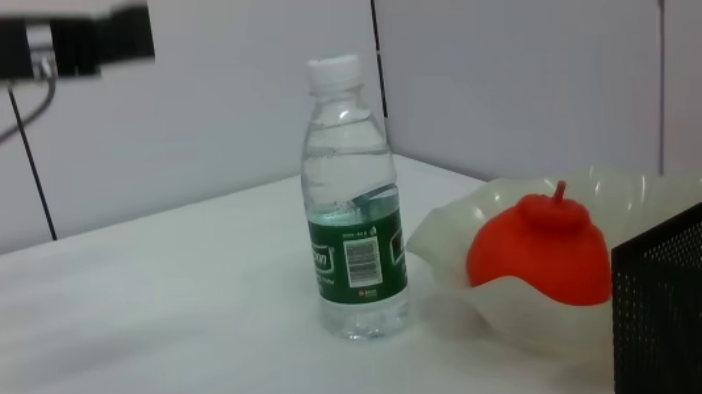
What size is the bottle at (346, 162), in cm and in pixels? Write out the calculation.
Actual size ≈ 17.8 cm
Endpoints: (333, 58), (368, 338)
Size in pixels = √((368 - 333)² + (338 - 58)²) = 282 px
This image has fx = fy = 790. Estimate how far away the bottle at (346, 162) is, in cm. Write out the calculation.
Distance from the camera = focal length × actual size / size in pixels = 790 × 17.8 / 282 = 49.9 cm
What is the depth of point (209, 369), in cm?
52.0
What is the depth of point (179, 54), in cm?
84.7
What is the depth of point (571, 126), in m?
0.675
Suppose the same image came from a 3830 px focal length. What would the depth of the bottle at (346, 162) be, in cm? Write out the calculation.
Distance from the camera = focal length × actual size / size in pixels = 3830 × 17.8 / 282 = 241.8 cm
